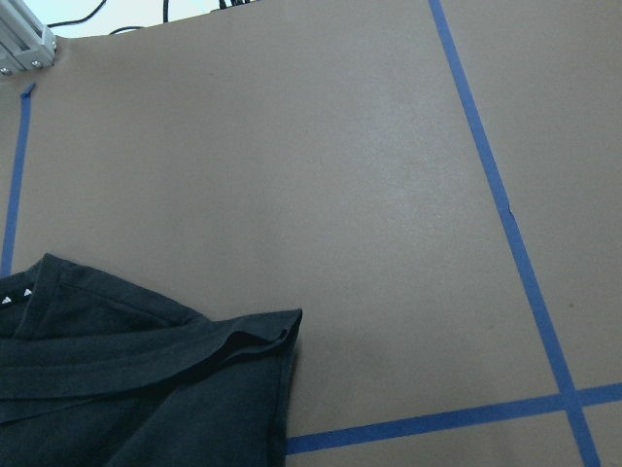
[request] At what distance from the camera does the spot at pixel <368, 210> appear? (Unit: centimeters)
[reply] roughly 34.6cm
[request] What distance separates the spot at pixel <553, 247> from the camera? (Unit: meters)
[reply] roughly 0.317m
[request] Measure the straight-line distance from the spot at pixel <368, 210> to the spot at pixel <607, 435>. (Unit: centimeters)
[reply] roughly 20.8cm
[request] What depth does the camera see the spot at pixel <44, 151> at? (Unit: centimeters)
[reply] roughly 41.0cm
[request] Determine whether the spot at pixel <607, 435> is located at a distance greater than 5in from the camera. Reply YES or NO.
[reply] YES
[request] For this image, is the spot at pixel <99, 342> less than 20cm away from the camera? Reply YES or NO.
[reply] NO
